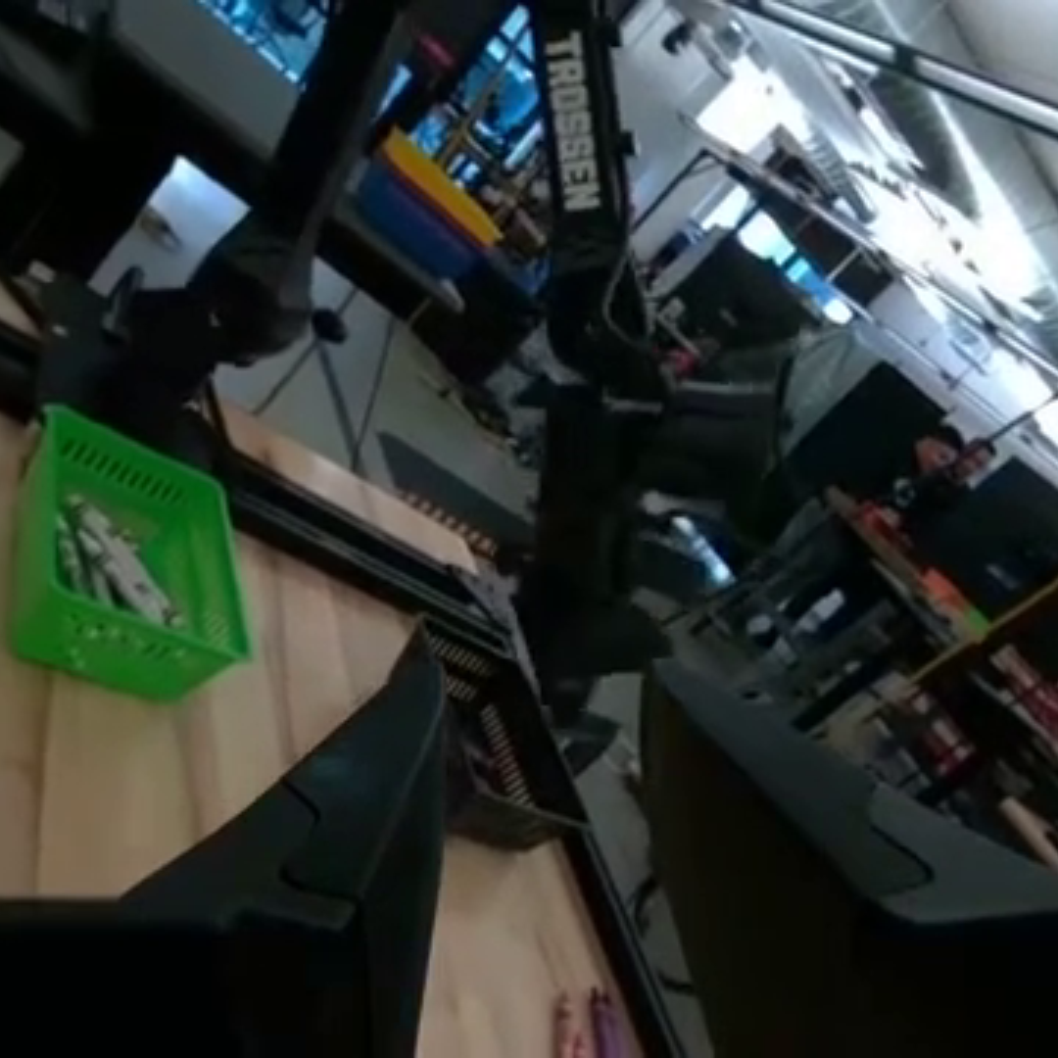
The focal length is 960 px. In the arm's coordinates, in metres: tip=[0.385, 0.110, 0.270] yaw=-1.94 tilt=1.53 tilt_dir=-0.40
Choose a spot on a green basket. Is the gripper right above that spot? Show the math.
Green basket: pixel (83, 636)
Spot straight below the gripper: below the image
Offset right in the image ≈ -0.036 m
Offset up in the image ≈ 0.300 m
Image right, in the arm's axes = (cos(yaw), sin(yaw)) = (cos(-1.94), sin(-1.94)) = (-0.361, -0.933)
Image up, in the arm's axes = (-sin(yaw), cos(yaw)) = (0.933, -0.361)
Move = offset right × image right + offset up × image up = -0.036 × (-0.361, -0.933) + 0.300 × (0.933, -0.361) = (0.293, -0.075) m
New position = tip + move = (0.385, 0.110) + (0.293, -0.075) = (0.678, 0.035) m
Distance to move = √(0.293² + (-0.075)²) = 0.302 m
Lined up (within 0.02 m)? 0.302 ≥ 0.02, so no
